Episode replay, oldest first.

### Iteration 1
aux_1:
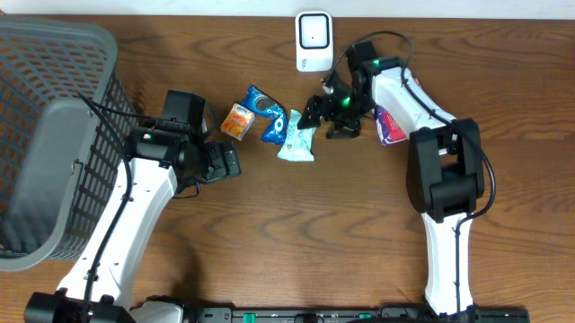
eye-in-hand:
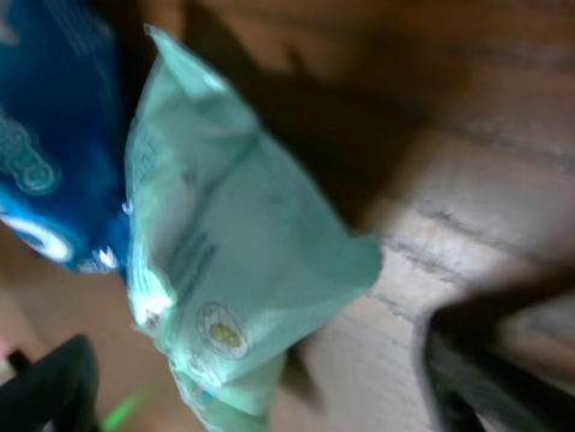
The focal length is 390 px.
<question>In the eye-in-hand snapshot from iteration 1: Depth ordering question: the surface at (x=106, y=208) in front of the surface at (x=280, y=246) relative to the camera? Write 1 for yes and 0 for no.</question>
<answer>0</answer>
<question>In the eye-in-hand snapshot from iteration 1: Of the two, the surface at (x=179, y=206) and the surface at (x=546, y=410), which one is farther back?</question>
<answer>The surface at (x=179, y=206).</answer>

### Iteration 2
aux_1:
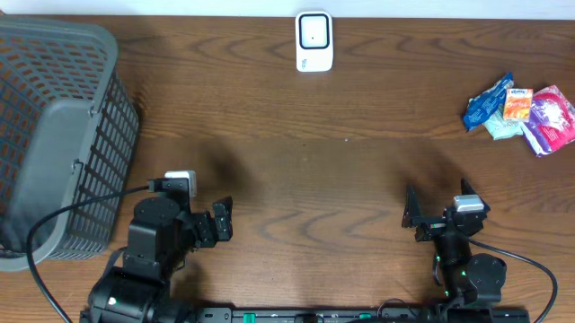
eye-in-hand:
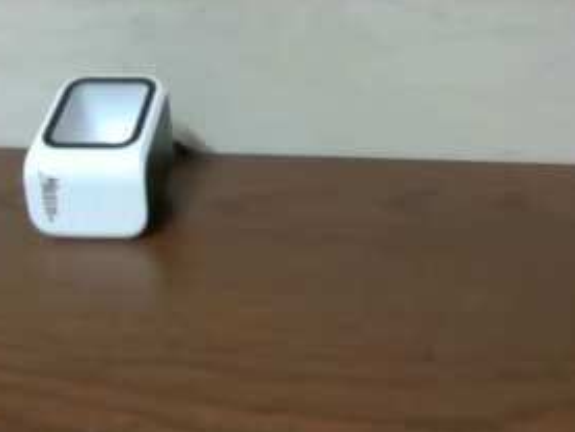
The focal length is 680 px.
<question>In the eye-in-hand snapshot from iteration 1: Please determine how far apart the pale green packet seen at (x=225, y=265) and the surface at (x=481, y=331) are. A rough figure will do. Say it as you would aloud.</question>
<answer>Six centimetres.</answer>
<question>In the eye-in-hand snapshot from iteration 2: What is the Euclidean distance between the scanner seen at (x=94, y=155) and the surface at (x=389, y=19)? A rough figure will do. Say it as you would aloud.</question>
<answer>Twenty-six centimetres.</answer>
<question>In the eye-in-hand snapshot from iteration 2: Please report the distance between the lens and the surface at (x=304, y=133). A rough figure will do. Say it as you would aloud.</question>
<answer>Sixty centimetres.</answer>
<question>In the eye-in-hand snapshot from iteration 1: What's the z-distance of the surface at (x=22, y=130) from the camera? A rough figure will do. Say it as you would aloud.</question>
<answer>Nine centimetres.</answer>
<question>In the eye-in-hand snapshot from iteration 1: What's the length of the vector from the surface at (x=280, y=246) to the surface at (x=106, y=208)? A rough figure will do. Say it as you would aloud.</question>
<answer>Six centimetres.</answer>
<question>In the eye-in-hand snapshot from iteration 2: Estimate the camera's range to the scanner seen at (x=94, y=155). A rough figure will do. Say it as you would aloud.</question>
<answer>Forty-seven centimetres.</answer>
